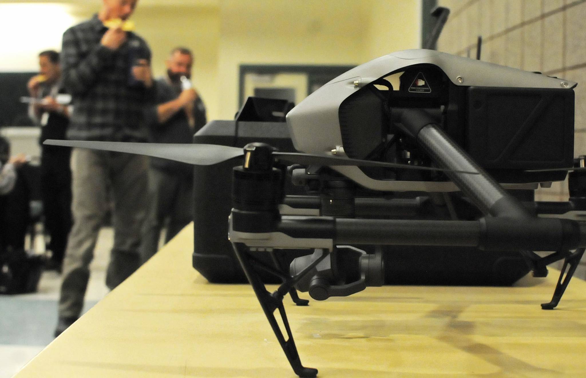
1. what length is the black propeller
approx. 40.4 cm
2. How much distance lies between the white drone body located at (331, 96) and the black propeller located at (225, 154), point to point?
approx. 14.7 cm
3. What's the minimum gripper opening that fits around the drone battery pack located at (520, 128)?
approx. 11.2 cm
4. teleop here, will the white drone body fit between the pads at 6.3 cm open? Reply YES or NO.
NO
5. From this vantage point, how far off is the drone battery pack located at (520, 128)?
approx. 84.9 cm
